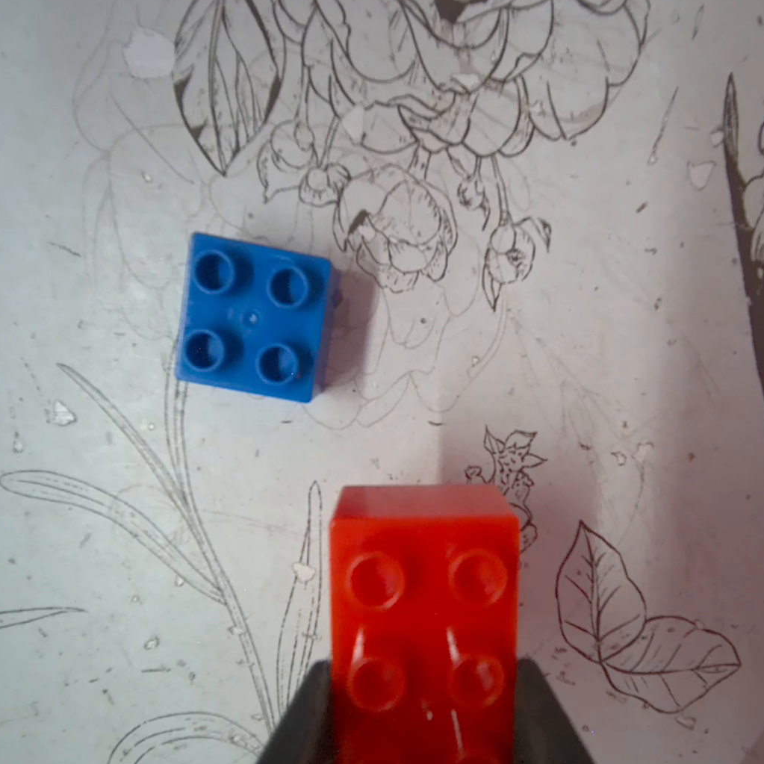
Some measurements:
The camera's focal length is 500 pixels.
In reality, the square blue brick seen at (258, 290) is 3.1 centimeters wide.
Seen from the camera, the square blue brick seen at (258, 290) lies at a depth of 11.4 centimeters.
